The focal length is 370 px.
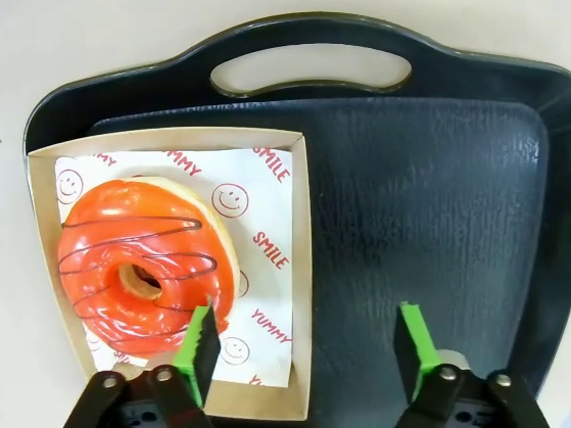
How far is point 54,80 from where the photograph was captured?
0.167 meters

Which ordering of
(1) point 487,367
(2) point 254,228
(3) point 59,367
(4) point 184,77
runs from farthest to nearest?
(3) point 59,367, (1) point 487,367, (2) point 254,228, (4) point 184,77

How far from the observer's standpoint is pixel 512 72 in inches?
5.20

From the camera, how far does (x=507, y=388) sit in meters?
0.079

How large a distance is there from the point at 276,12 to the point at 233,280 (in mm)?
121

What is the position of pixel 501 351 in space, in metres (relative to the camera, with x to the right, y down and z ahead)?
(0.138, 0.089, 0.198)

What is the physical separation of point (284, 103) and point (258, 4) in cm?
4.9

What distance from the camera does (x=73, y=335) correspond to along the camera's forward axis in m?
0.180

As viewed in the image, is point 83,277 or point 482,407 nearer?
point 482,407

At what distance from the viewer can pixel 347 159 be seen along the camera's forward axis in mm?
168

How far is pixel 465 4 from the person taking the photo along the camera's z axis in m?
0.143

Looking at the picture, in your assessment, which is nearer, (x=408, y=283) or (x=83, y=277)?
(x=83, y=277)

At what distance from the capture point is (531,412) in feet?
0.224

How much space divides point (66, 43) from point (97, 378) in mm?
168

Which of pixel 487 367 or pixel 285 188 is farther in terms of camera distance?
pixel 487 367

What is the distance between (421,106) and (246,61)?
8.2cm

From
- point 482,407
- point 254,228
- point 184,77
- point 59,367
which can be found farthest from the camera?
point 59,367

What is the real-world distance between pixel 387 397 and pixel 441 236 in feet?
0.373

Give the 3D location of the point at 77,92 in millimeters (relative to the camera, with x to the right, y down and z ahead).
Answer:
(-96, -56, 145)

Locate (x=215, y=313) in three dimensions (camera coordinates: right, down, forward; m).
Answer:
(-0.030, 0.041, 0.150)

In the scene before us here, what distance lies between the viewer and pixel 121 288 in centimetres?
15.9

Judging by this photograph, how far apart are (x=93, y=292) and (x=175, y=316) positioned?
0.139 feet

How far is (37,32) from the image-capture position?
0.158m
